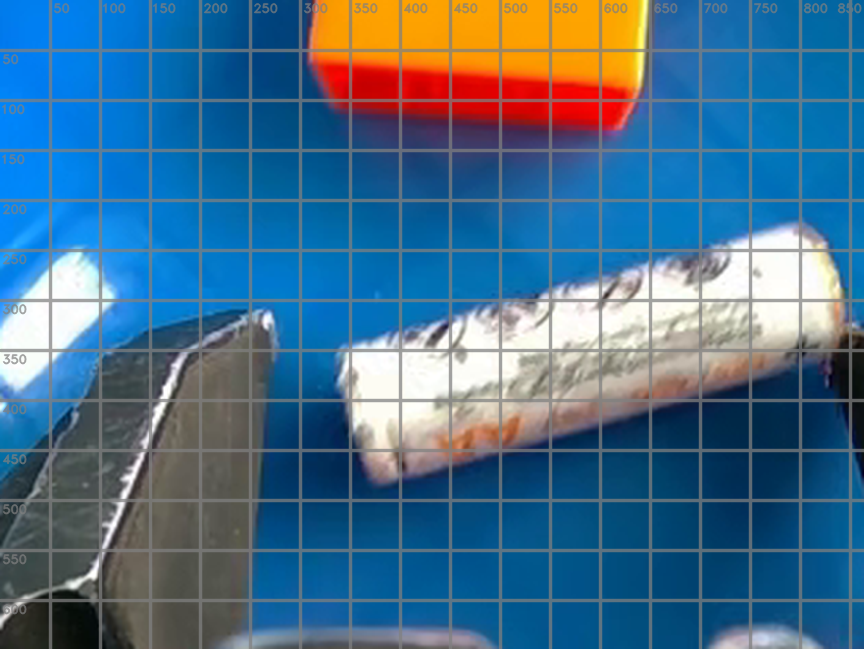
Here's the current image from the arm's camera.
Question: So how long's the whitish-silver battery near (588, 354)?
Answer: about 4.7 cm

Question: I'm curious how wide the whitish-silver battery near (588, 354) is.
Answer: about 1.4 cm

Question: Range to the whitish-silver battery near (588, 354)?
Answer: about 9.9 cm

